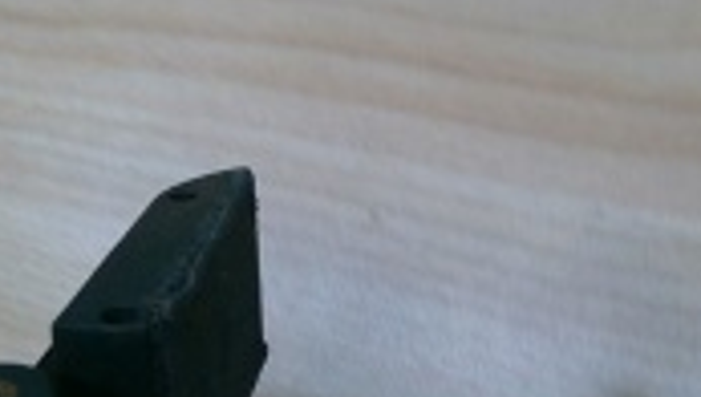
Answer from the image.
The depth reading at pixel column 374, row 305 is twelve centimetres.
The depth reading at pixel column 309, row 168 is fourteen centimetres.
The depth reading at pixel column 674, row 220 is thirteen centimetres.
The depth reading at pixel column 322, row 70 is fifteen centimetres.
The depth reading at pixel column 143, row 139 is fourteen centimetres.
